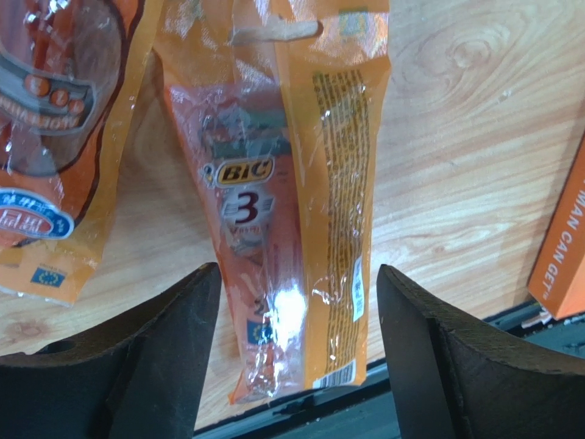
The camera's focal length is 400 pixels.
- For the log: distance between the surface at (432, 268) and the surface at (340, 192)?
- about 9.5cm
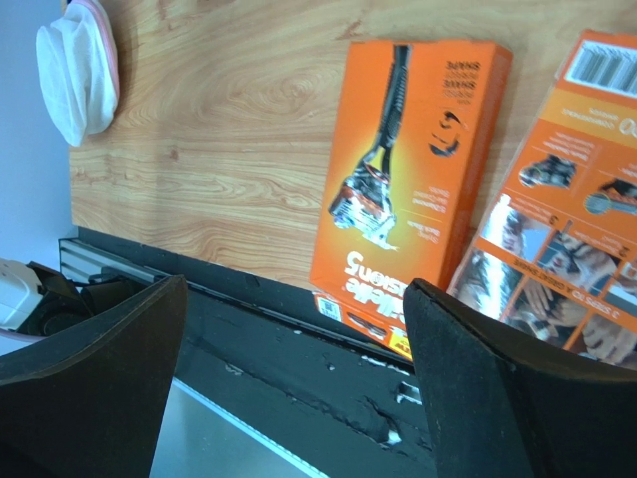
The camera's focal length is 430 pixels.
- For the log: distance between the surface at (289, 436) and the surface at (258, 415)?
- about 4.3cm
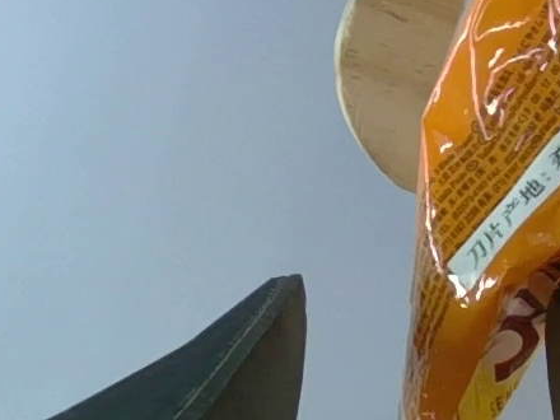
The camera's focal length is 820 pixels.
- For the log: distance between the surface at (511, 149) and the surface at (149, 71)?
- about 57.0cm
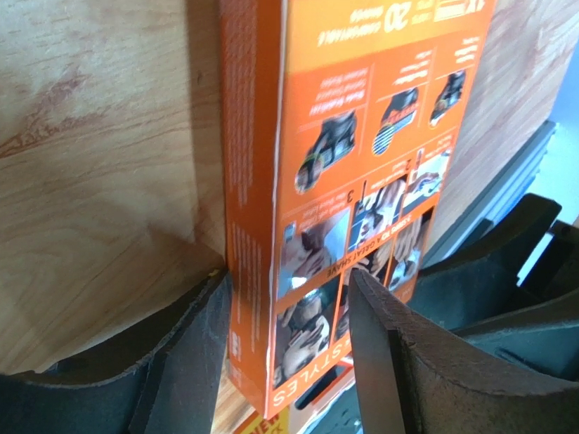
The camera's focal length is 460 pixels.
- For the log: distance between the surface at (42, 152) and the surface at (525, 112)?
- about 41.3cm
